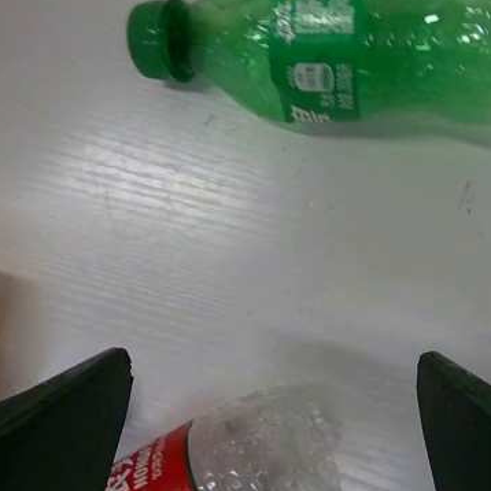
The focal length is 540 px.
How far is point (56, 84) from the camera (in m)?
0.244
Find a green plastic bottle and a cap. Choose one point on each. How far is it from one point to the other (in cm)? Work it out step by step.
Green plastic bottle: pixel (305, 44), depth ≈ 17.5 cm
Cap: pixel (159, 24), depth ≈ 20.3 cm
Difference across the image ≈ 5.8 cm
Depth difference = 20.3 − 17.5 = 2.8 cm
Total distance = √(difference across the image² + depth difference²) = √(5.8² + 2.8²) = 6.4 cm
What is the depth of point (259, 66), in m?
0.187
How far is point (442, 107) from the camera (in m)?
0.193
